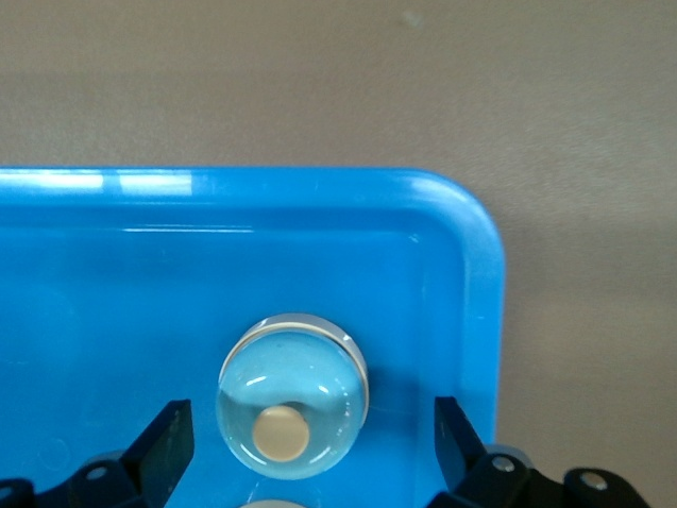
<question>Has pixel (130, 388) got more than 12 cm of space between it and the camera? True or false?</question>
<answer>True.</answer>
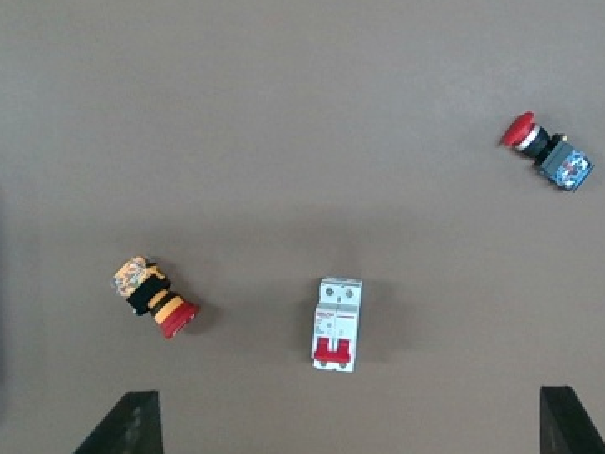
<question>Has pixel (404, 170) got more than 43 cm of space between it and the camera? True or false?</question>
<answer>True.</answer>
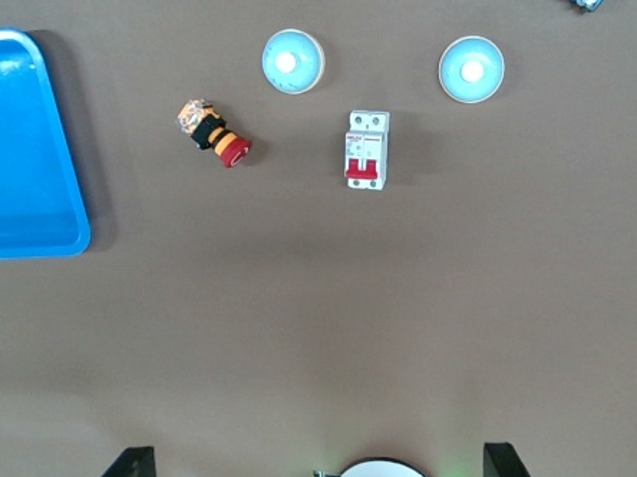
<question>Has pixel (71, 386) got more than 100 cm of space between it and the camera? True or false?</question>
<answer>False.</answer>
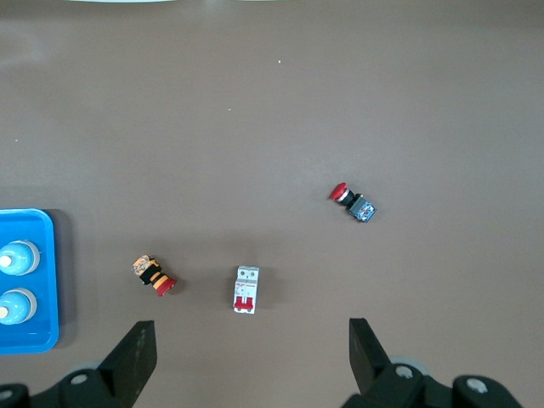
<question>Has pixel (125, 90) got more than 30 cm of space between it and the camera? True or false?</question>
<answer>True.</answer>
